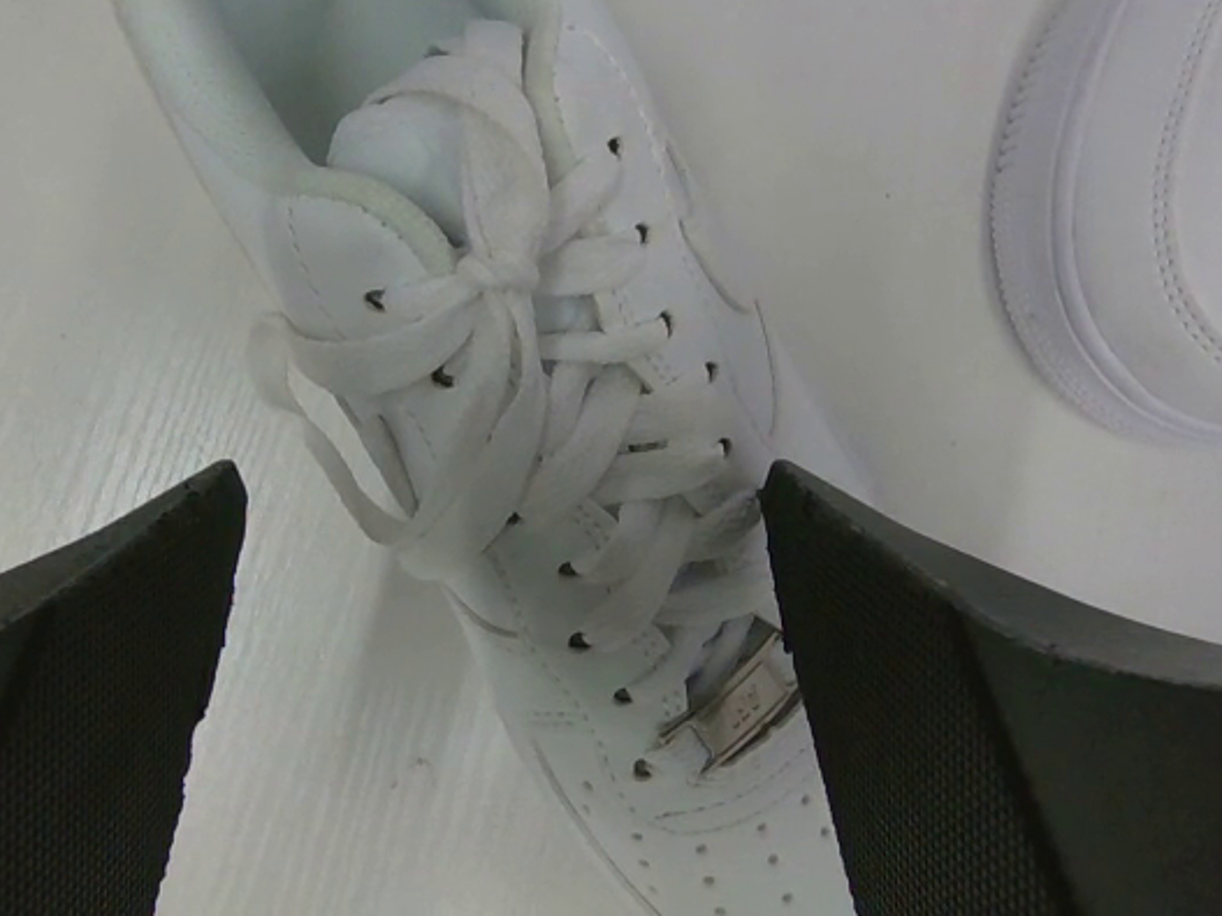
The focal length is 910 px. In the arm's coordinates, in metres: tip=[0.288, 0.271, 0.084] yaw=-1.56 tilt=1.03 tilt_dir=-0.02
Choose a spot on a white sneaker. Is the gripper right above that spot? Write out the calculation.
White sneaker: at (518, 307)
Spot straight below the gripper: (498, 487)
Gap right in the picture ≈ 0.001 m
Gap up in the picture ≈ 0.022 m
Picture right, in the arm's axes = (cos(yaw), sin(yaw)) = (cos(-1.56), sin(-1.56)) = (0.011, -1.000)
Picture up, in the arm's axes = (-sin(yaw), cos(yaw)) = (1.000, 0.011)
Move = gap right * picture right + gap up * picture up = 0.001 * (0.011, -1.000) + 0.022 * (1.000, 0.011) = (0.022, -0.001) m
New position = tip + move = (0.288, 0.271) + (0.022, -0.001) = (0.310, 0.270) m
Distance to move = sqrt(0.022^2 + (-0.001)^2) = 0.022 m
Lined up (within 0.02 m)? 0.022 >= 0.02, so no
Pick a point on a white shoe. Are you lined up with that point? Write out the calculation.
White shoe: at (1125, 179)
Spot straight below the gripper: (498, 487)
Gap right in the picture ≈ 0.143 m
Gap up in the picture ≈ 0.068 m
Picture right, in the arm's axes = (cos(yaw), sin(yaw)) = (cos(-1.56), sin(-1.56)) = (0.011, -1.000)
Picture up, in the arm's axes = (-sin(yaw), cos(yaw)) = (1.000, 0.011)
Move = gap right * picture right + gap up * picture up = 0.143 * (0.011, -1.000) + 0.068 * (1.000, 0.011) = (0.070, -0.142) m
New position = tip + move = (0.288, 0.271) + (0.070, -0.142) = (0.358, 0.129) m
Distance to move = sqrt(0.070^2 + (-0.142)^2) = 0.158 m
Lined up (within 0.02 m)? 0.158 >= 0.02, so no
